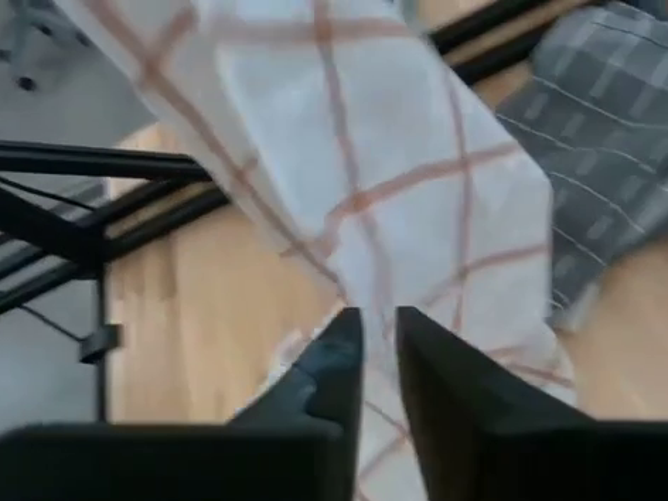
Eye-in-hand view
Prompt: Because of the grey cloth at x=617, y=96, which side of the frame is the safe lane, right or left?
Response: left

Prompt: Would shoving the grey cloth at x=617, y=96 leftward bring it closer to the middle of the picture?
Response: yes

